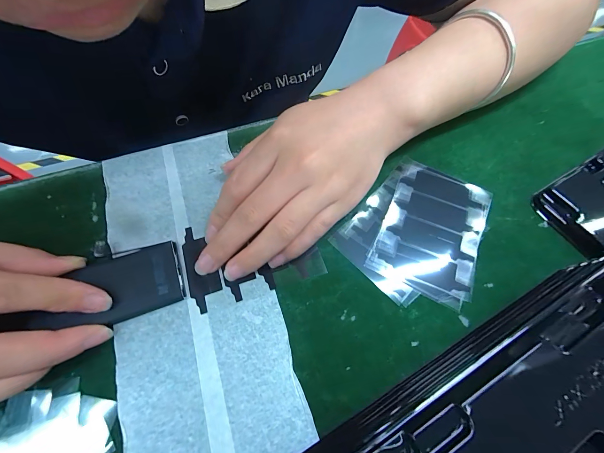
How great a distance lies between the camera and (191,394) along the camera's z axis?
0.14 metres

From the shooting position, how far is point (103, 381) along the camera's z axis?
5.41 inches

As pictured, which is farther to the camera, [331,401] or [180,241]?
[180,241]

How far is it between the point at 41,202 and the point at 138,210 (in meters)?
0.07

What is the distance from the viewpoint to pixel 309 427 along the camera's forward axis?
13.0 centimetres

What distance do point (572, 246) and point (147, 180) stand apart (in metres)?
0.29

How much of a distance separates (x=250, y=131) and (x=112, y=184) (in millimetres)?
107

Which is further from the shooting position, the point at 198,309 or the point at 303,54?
the point at 303,54

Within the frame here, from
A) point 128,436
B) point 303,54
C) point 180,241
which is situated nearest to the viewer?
point 128,436

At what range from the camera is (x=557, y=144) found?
0.21 m

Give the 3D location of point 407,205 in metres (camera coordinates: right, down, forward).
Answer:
(0.074, -0.015, 0.185)

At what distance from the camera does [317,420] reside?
0.430ft

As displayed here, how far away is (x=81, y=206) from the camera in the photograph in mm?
181

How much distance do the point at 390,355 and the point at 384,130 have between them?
133 mm

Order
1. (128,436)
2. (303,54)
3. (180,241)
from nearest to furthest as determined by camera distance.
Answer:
(128,436) < (180,241) < (303,54)

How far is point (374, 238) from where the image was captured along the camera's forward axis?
0.569ft

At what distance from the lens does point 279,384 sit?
0.14 metres

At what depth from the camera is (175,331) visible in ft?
0.49

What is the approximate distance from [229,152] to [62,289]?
0.427 feet

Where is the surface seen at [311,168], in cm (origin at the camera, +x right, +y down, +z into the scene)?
(0.5, -3.3, 14.8)

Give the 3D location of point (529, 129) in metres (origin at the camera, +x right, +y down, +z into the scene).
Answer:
(0.193, -0.082, 0.224)

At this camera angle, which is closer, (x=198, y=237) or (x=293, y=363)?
(x=293, y=363)

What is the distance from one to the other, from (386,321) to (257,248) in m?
0.09
